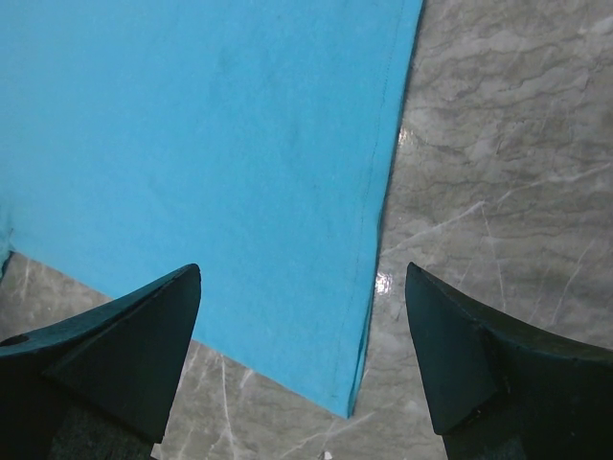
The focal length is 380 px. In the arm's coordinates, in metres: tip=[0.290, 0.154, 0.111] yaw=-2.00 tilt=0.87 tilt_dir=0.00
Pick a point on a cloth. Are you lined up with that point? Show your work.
Cloth: pixel (215, 134)
Where the gripper would land, going straight down: (375, 242)
Error right in the picture ≈ -0.122 m
Error up in the picture ≈ 0.073 m
Picture right, in the arm's axes = (cos(yaw), sin(yaw)) = (cos(-2.00), sin(-2.00)) = (-0.416, -0.909)
Picture up, in the arm's axes = (-sin(yaw), cos(yaw)) = (0.909, -0.416)
Move = error right × picture right + error up × picture up = -0.122 × (-0.416, -0.909) + 0.073 × (0.909, -0.416) = (0.117, 0.081) m
Goal = tip + move = (0.290, 0.154) + (0.117, 0.081) = (0.407, 0.235) m
Length of the move = √(0.117² + 0.081²) = 0.142 m
Lined up (within 0.02 m)? 0.142 ≥ 0.02, so no
